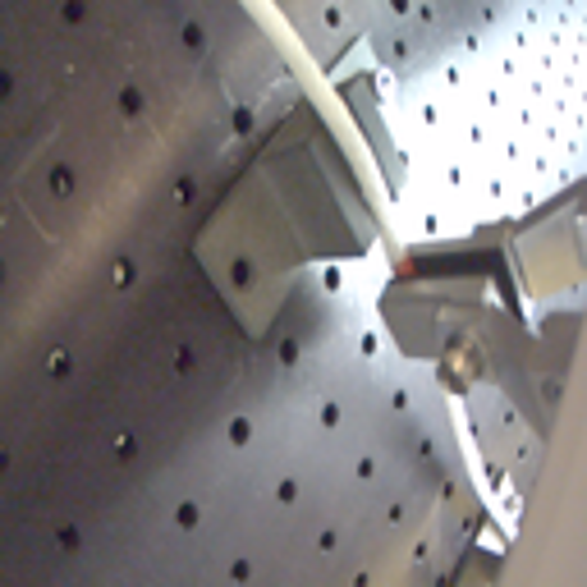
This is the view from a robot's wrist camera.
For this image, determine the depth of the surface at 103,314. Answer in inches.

Approximately 4.6 inches.

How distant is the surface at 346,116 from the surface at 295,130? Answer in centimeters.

Approximately 2.1 centimeters.

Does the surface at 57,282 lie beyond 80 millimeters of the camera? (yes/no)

Yes.

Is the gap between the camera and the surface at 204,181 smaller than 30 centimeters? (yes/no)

Yes.

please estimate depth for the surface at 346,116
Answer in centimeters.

Approximately 11.7 centimeters.

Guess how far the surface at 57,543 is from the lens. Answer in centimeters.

Approximately 11.1 centimeters.

